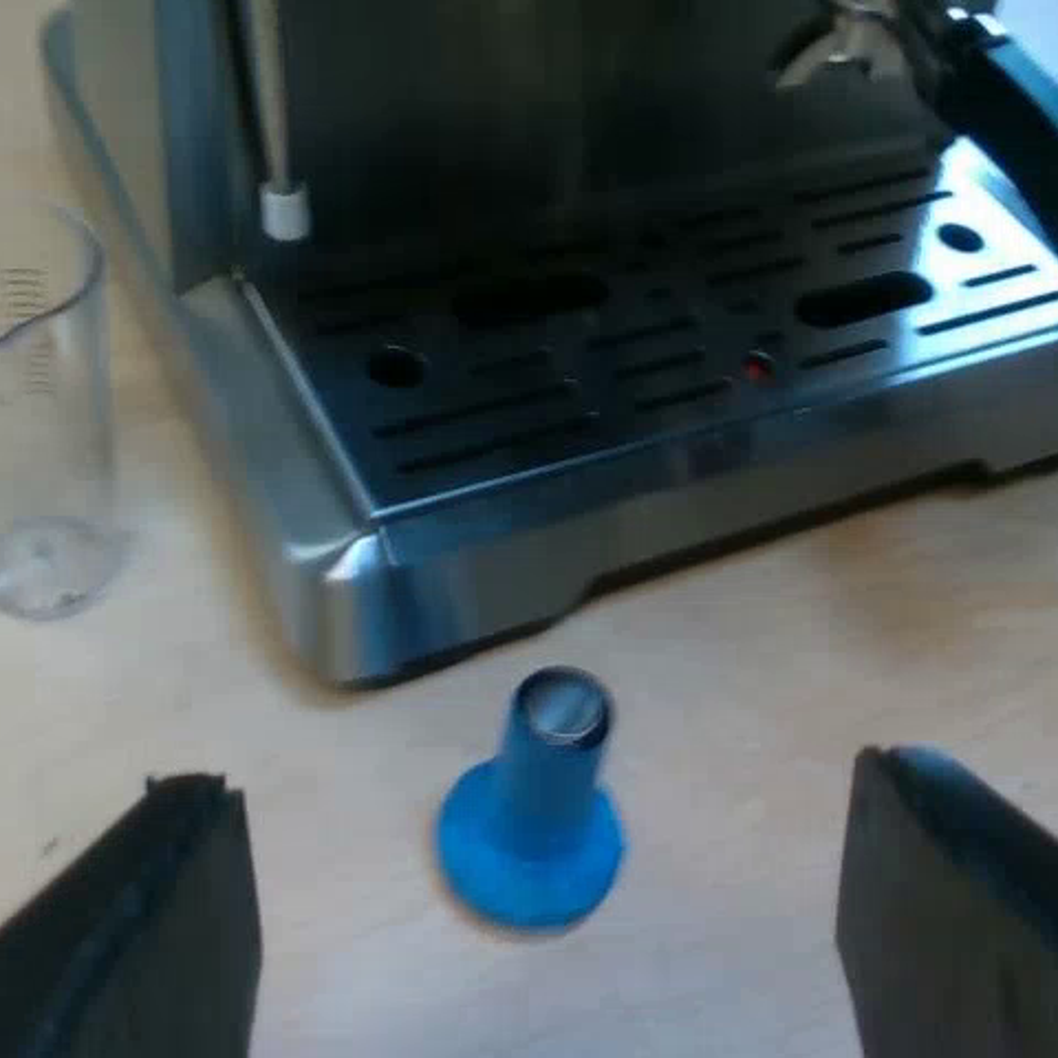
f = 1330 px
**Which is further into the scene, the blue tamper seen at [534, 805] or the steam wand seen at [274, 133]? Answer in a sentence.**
Between the blue tamper seen at [534, 805] and the steam wand seen at [274, 133], the more distant from the lens is the steam wand.

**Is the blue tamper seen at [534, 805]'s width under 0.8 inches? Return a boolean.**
False

